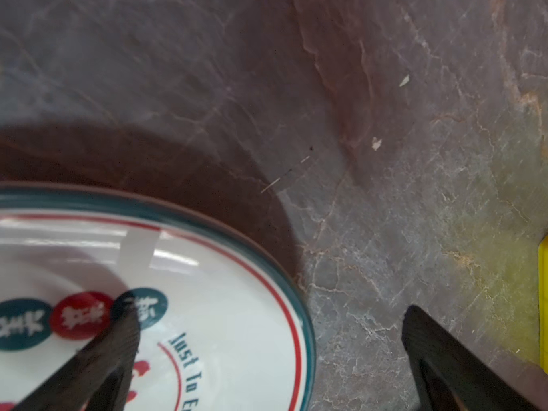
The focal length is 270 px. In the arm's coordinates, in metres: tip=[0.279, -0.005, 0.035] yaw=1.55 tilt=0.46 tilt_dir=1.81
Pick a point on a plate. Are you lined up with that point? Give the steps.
Plate: at (19, 266)
Spot straight below the gripper: (254, 289)
Error right in the picture ~ -0.068 m
Error up in the picture ~ 0.031 m
Picture right, in the arm's axes = (cos(yaw), sin(yaw)) = (cos(1.55), sin(1.55)) = (0.021, 1.000)
Picture up, in the arm's axes = (-sin(yaw), cos(yaw)) = (-1.000, 0.021)
Move = error right * picture right + error up * picture up = -0.068 * (0.021, 1.000) + 0.031 * (-1.000, 0.021) = (-0.032, -0.067) m
Goal = tip + move = (0.279, -0.005) + (-0.032, -0.067) = (0.247, -0.072) m
Length of the move = sqrt((-0.032)**2 + (-0.067)**2) = 0.074 m
Lined up (within 0.02 m)? 0.074 >= 0.02, so no
